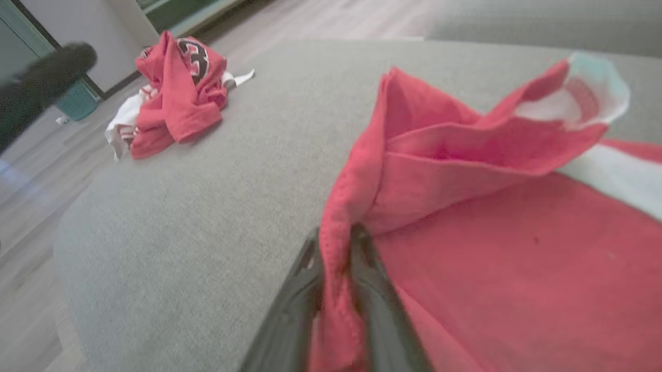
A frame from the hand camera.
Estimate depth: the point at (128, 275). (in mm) Approx. 231 millimeters.
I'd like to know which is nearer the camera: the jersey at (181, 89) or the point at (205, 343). The point at (205, 343).
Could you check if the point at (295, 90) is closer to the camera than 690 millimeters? Yes.
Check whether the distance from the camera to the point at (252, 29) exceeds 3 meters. No.
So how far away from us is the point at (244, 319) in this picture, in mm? Approx. 164 millimeters.
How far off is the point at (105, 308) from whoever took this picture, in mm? Approx. 221 millimeters.
